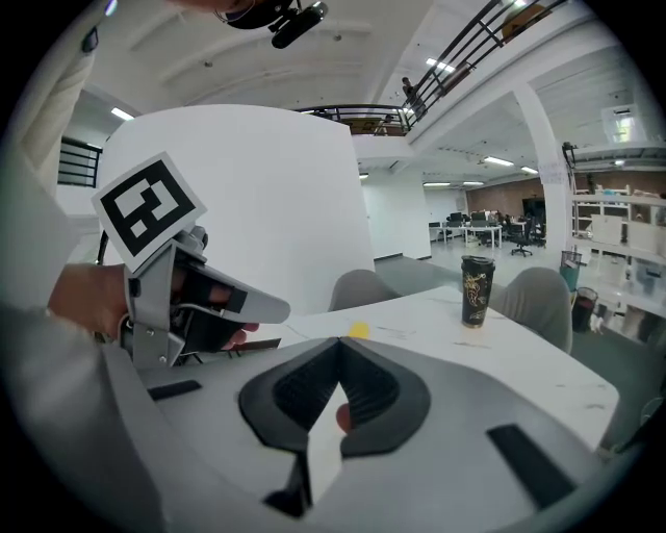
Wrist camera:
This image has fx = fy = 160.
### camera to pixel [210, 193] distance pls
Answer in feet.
Approximately 3.6 feet.

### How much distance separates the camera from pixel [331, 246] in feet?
Pixel [331, 246] sits about 4.6 feet away.

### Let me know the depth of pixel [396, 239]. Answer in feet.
Depth: 14.3 feet.

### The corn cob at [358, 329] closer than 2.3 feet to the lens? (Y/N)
Y

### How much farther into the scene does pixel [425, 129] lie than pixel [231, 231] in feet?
Pixel [425, 129] sits 3.0 feet further back.

